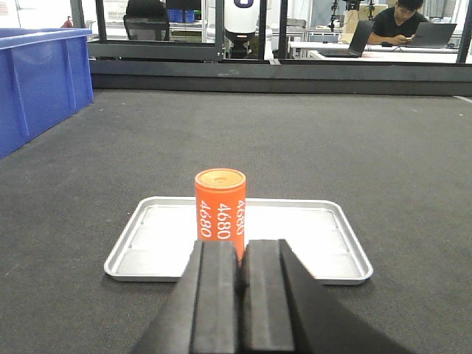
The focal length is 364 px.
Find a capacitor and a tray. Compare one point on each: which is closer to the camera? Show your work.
Capacitor: pixel (220, 207), depth ≈ 28.3 cm
Tray: pixel (295, 236), depth ≈ 38.1 cm
Depths: 28.3 < 38.1
Answer: capacitor
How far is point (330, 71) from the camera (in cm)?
99.7
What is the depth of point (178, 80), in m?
1.016
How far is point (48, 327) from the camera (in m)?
0.271
